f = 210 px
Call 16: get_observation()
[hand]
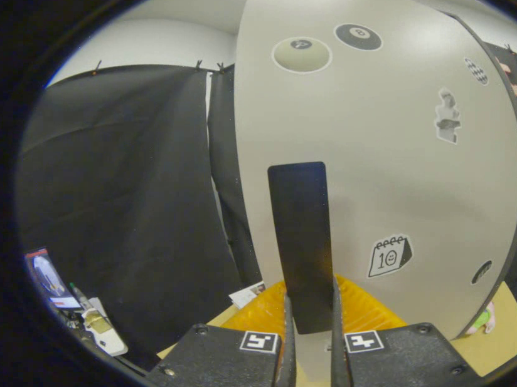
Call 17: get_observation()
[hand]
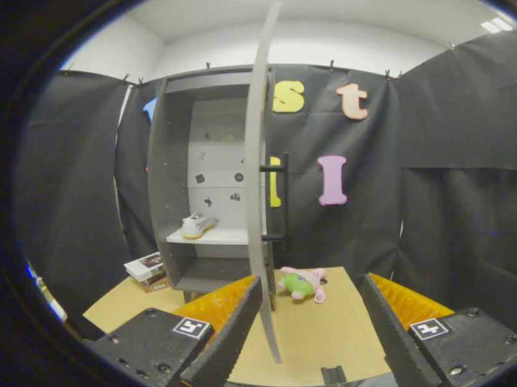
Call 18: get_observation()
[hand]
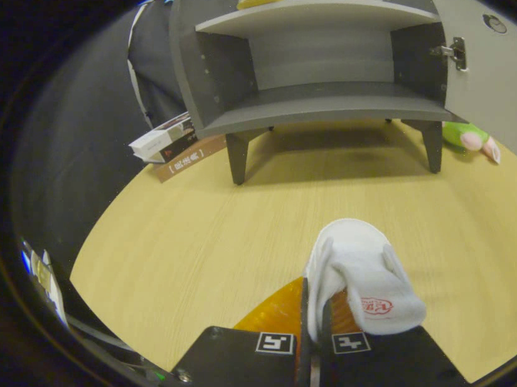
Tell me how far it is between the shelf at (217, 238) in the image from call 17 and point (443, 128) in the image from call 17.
approximately 107.7 centimetres
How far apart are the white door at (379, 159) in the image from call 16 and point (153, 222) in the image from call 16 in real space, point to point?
approximately 102.3 centimetres
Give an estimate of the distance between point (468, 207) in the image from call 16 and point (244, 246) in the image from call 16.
approximately 109.4 centimetres
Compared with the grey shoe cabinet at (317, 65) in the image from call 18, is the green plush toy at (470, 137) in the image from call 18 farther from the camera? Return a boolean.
false
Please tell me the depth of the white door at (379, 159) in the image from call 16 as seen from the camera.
approximately 14.6 centimetres
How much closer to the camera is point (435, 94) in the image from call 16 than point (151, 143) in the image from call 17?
45.8 centimetres
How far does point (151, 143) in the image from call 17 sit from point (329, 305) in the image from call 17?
approximately 90.7 centimetres
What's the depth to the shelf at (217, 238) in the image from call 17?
approximately 66.3 centimetres
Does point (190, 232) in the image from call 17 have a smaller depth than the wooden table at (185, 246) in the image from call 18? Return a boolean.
false
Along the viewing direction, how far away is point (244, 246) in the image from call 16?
approximately 112.9 centimetres
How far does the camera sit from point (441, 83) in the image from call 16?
approximately 11.9 centimetres
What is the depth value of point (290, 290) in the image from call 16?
approximately 11.5 centimetres
